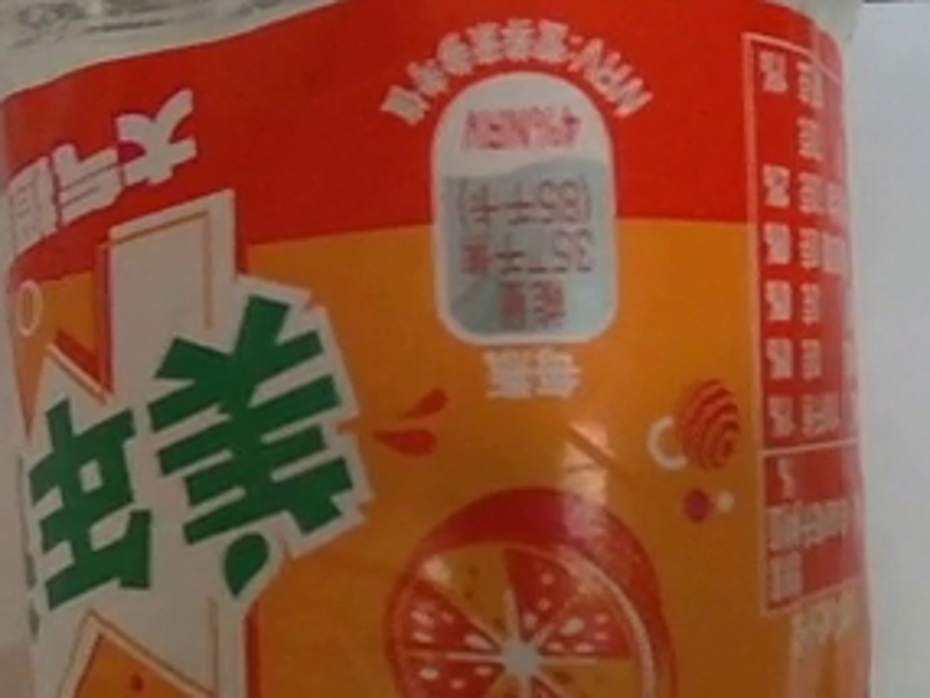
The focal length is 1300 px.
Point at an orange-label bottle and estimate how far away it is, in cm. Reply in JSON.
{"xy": [435, 311], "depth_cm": 6.3}
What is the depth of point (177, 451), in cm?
6.3
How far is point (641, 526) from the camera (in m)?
0.062
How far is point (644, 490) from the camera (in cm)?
6.2
